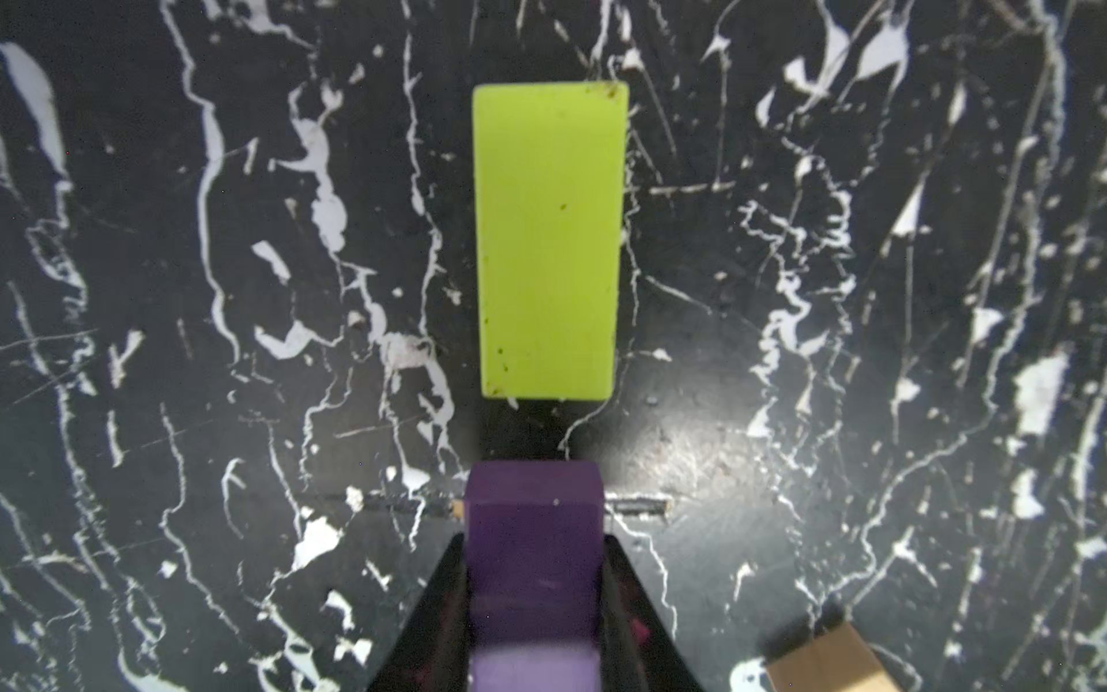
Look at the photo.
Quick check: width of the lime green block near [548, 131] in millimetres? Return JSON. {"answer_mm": 29}
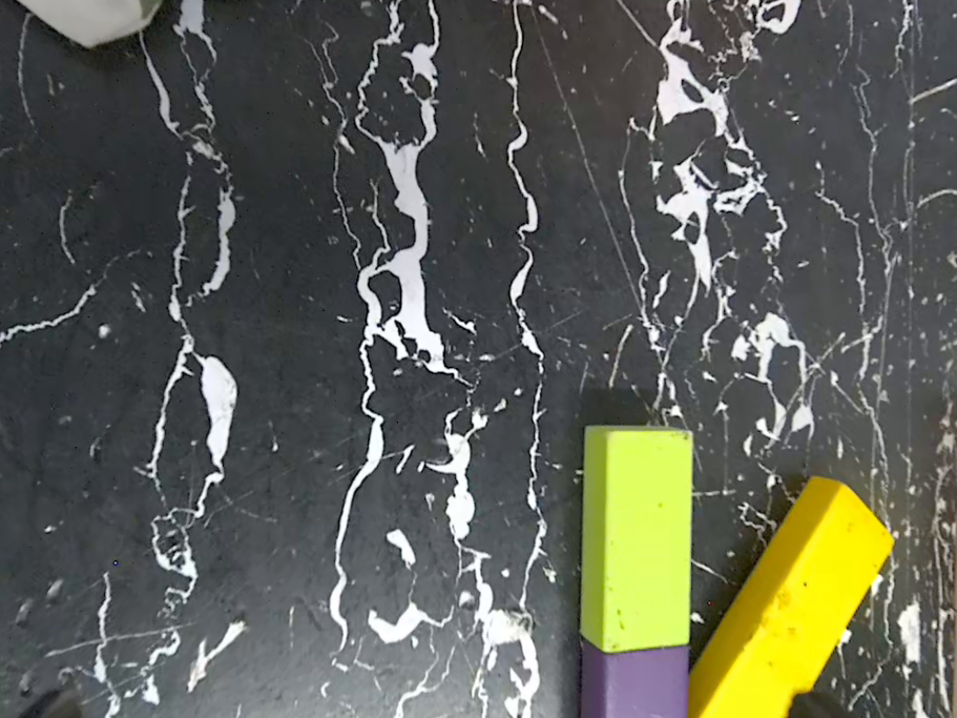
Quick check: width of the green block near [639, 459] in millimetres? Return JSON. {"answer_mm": 32}
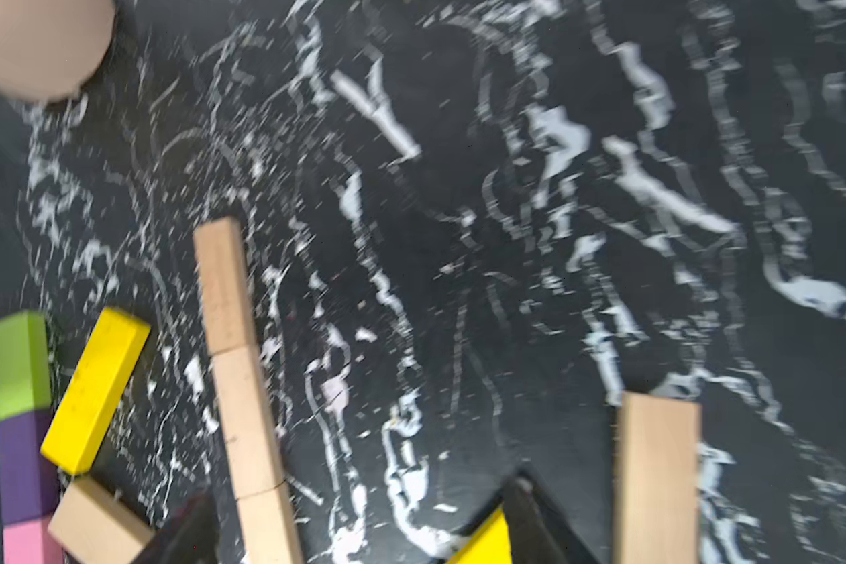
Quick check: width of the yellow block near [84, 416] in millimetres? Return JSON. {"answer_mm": 33}
